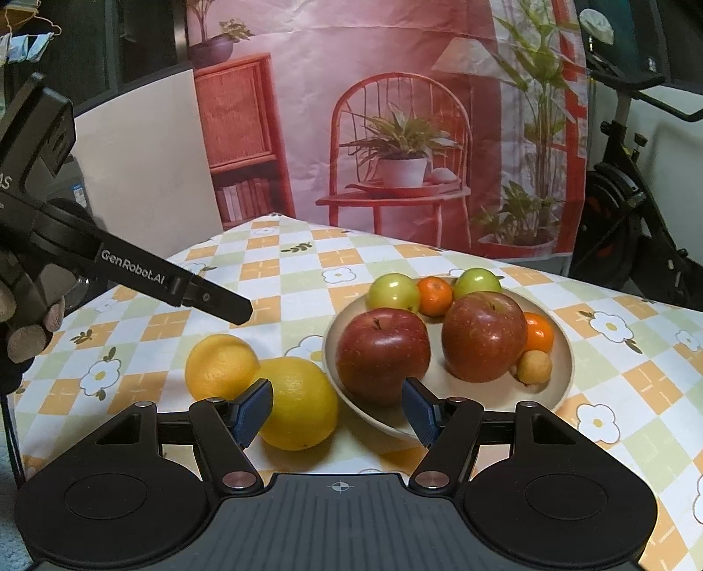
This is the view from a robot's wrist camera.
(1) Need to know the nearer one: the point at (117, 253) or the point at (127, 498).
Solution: The point at (127, 498)
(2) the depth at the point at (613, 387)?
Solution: 19.1 cm
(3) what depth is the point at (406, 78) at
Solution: 70.4 cm
